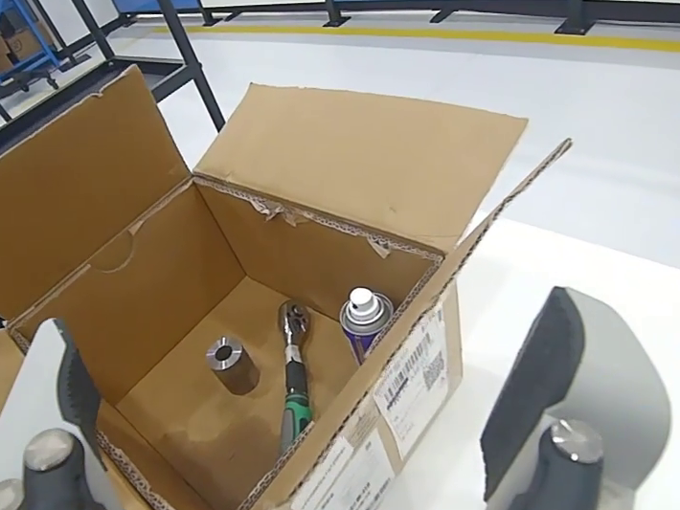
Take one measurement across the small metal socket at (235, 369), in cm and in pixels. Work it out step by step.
Physical span ≈ 5.9 cm
Edges: (215, 341), (251, 390)
Span in pixels = sqrt((251 - 215)^2 + (390 - 341)^2) = 61 px
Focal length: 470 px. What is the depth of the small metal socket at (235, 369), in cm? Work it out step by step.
Distance = focal length * physical span / span in pixels = 470 * 5.9 / 61 = 45.5 cm
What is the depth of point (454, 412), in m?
0.403
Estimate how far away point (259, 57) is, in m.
2.693
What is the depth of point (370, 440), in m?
0.298
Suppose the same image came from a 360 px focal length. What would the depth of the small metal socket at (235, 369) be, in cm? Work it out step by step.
Distance = focal length * physical span / span in pixels = 360 * 5.9 / 61 = 34.8 cm
